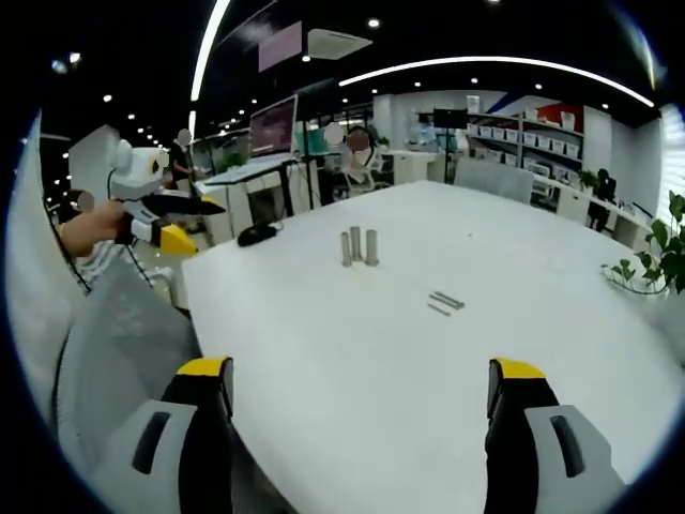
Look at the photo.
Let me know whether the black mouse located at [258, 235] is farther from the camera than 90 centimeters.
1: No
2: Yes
1: No
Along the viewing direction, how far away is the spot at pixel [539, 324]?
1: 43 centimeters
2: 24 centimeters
2: 24 centimeters
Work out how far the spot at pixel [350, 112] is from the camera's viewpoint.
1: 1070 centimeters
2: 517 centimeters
2: 517 centimeters
